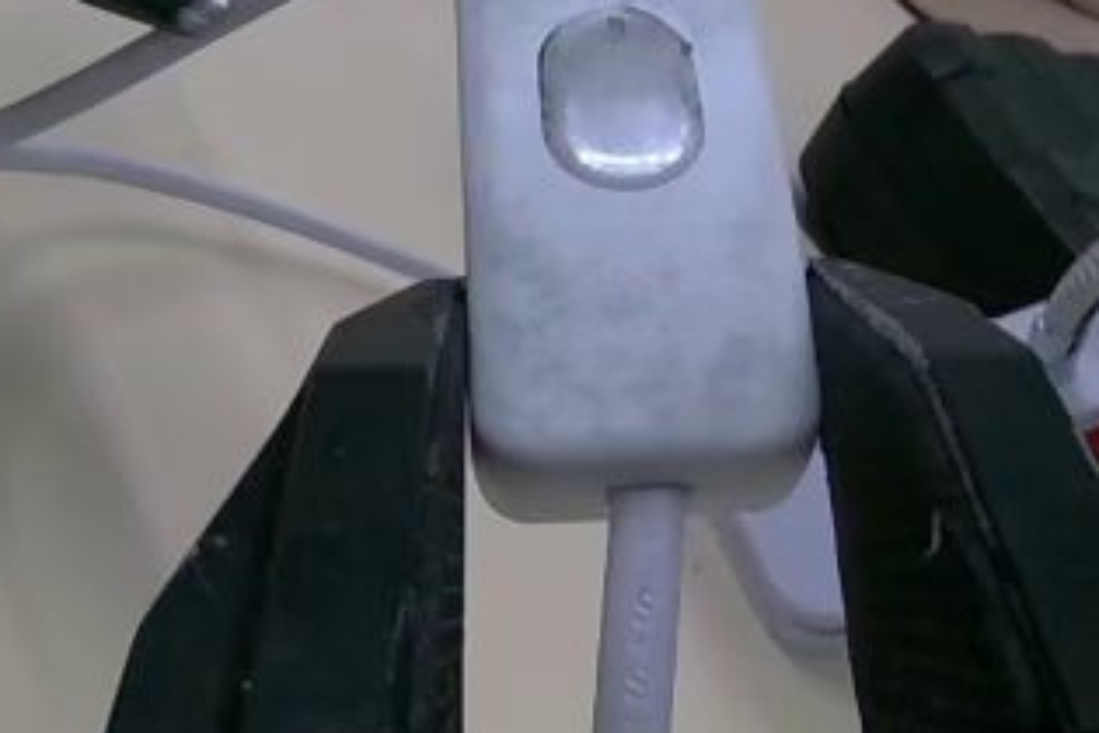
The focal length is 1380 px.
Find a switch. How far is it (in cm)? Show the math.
Location: (608, 176)
Edge pixels: (540, 104), (701, 94)
Apparent size = sqrt((701 - 540)^2 + (104 - 94)^2) = 161 px
Actual size ≈ 1.2 cm
Depth = focal length * actual size / apparent size = 1380 * 1.2 / 161 = 10.3 cm
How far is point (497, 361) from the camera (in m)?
0.09
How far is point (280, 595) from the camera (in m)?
0.07
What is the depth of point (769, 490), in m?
0.10
